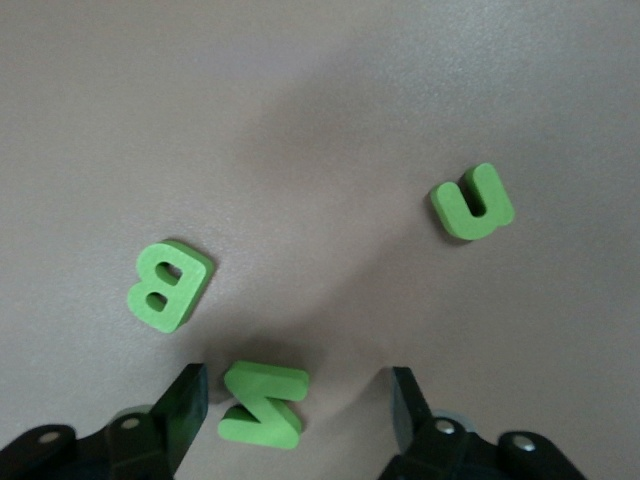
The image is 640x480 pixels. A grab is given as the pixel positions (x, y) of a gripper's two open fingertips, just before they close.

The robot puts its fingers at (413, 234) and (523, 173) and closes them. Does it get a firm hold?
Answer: Yes

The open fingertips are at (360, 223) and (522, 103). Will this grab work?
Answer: No

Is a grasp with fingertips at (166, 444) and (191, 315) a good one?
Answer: No

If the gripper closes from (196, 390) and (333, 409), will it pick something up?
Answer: Yes

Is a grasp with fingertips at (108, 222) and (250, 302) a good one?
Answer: Yes

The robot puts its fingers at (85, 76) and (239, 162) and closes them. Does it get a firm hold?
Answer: No

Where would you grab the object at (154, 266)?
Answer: [[113, 250], [224, 312]]

